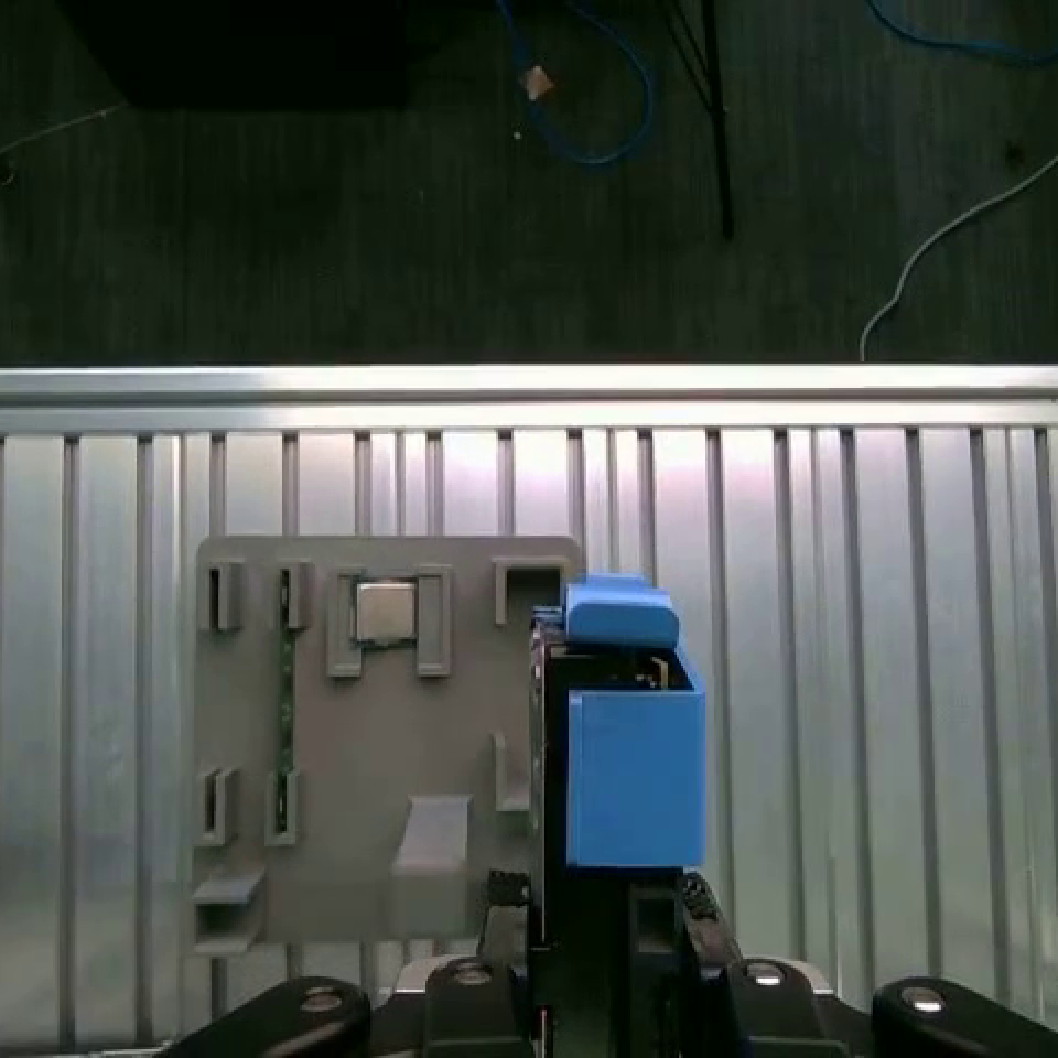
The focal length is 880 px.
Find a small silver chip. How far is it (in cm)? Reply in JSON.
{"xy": [382, 600], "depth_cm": 46.3}
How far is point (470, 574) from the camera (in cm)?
47.7
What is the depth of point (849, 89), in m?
1.387
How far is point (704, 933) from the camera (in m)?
0.128
